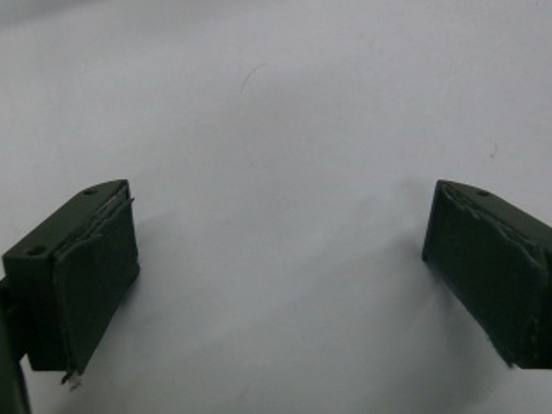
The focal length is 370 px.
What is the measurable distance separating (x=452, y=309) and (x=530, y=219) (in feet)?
0.122

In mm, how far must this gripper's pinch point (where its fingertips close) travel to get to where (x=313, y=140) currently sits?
31

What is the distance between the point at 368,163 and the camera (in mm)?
120

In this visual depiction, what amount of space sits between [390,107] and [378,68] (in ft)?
0.061

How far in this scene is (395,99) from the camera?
13.3 centimetres

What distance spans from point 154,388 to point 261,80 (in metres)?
0.102

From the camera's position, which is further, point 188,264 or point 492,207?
point 188,264

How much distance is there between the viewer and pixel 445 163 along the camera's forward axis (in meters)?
0.123

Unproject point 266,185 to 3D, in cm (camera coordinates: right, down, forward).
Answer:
(-0.3, -0.7, 11.4)

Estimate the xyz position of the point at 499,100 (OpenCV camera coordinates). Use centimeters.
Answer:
(7.9, -3.8, 13.6)

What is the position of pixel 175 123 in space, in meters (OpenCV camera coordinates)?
(-0.034, -0.028, 0.122)

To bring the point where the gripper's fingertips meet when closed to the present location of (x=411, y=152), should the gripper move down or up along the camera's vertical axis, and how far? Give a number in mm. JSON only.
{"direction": "up", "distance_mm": 24}

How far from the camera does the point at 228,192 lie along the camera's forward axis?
0.369 ft

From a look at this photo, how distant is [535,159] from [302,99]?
0.257 ft

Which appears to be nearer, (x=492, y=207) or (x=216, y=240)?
(x=492, y=207)

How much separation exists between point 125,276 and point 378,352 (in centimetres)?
6.6

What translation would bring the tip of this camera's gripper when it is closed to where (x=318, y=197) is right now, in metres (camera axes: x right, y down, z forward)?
(0.008, -0.009, 0.001)

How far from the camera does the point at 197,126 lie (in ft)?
0.401

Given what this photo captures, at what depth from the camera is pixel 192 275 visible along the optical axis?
3.98 inches

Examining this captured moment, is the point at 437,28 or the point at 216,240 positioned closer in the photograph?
the point at 216,240

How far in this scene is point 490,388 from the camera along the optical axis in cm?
9.4

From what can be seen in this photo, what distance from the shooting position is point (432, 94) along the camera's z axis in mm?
135

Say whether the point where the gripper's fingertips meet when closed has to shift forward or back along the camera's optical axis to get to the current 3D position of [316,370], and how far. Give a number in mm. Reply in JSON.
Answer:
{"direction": "back", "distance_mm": 20}

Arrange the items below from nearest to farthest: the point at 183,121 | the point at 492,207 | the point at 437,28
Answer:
the point at 492,207 → the point at 183,121 → the point at 437,28

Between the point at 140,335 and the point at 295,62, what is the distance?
105 millimetres

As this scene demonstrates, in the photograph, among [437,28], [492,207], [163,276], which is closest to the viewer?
[492,207]

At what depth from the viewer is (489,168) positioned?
123 millimetres
